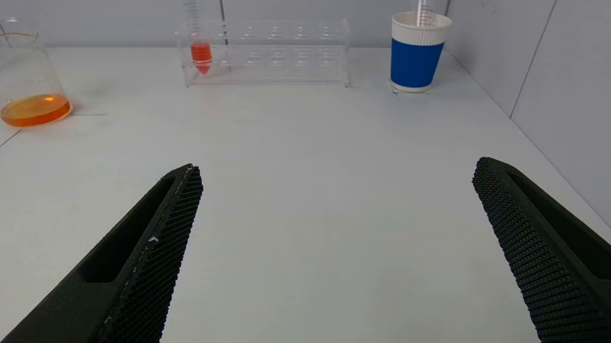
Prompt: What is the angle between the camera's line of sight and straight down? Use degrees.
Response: ~54°

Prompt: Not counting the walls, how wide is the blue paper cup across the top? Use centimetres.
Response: ~6.8 centimetres

